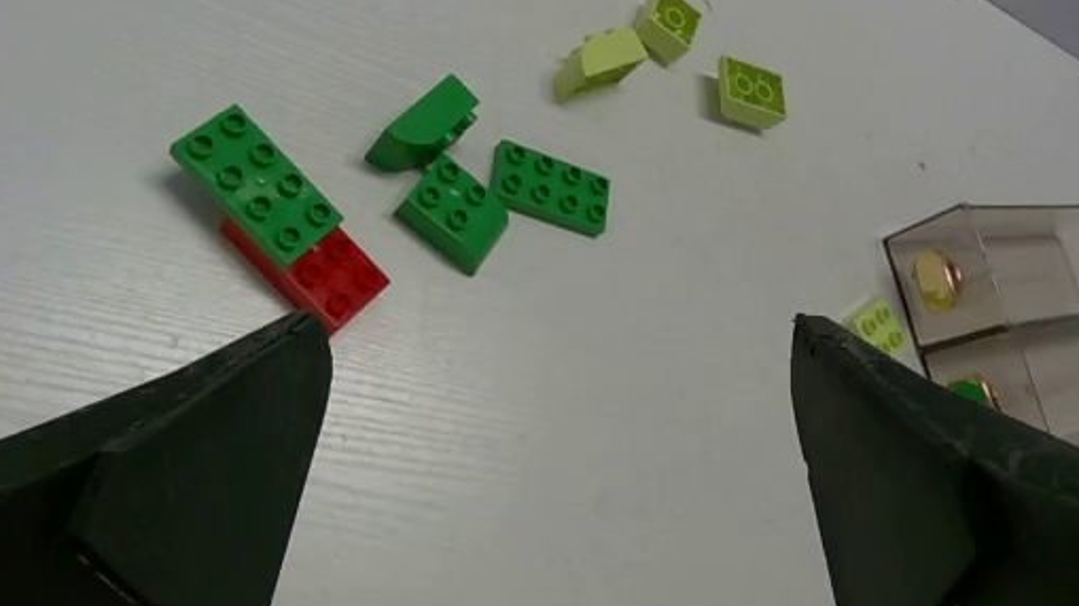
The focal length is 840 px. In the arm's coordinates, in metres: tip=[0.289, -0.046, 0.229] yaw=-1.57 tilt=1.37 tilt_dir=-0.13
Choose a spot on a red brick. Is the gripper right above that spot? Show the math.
Red brick: at (319, 268)
Where the gripper would land: (272, 490)
Error right in the image ≈ 0.000 m
Error up in the image ≈ 0.084 m
Image right, in the arm's axes = (cos(yaw), sin(yaw)) = (cos(-1.57), sin(-1.57)) = (0.001, -1.000)
Image up, in the arm's axes = (-sin(yaw), cos(yaw)) = (1.000, 0.001)
Move = error right × image right + error up × image up = 0.000 × (0.001, -1.000) + 0.084 × (1.000, 0.001) = (0.084, 0.000) m
New position = tip + move = (0.289, -0.046) + (0.084, 0.000) = (0.373, -0.046) m
Distance to move = √(0.084² + 0.000²) = 0.084 m
Lined up (within 0.02 m)? 0.084 ≥ 0.02, so no
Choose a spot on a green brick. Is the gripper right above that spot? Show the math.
Green brick: at (257, 181)
Where the gripper would land: (272, 490)
Error right in the image ≈ -0.031 m
Error up in the image ≈ 0.111 m
Image right, in the arm's axes = (cos(yaw), sin(yaw)) = (cos(-1.57), sin(-1.57)) = (0.001, -1.000)
Image up, in the arm's axes = (-sin(yaw), cos(yaw)) = (1.000, 0.001)
Move = error right × image right + error up × image up = -0.031 × (0.001, -1.000) + 0.111 × (1.000, 0.001) = (0.111, 0.031) m
New position = tip + move = (0.289, -0.046) + (0.111, 0.031) = (0.400, -0.015) m
Distance to move = √(0.111² + 0.031²) = 0.115 m
Lined up (within 0.02 m)? 0.115 ≥ 0.02, so no
